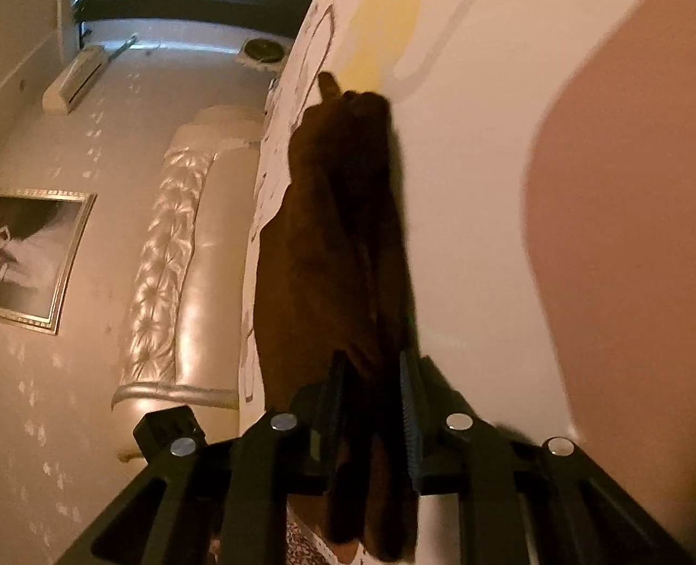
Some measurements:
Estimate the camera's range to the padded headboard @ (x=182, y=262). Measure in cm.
131.4 centimeters
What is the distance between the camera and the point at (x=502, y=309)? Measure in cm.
7.9 centimeters
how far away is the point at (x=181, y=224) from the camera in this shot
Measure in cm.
139.4 centimeters
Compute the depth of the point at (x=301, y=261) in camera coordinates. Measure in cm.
13.7 centimeters
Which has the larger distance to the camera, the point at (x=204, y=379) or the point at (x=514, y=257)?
The point at (x=204, y=379)
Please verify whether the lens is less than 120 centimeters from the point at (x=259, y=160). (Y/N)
N
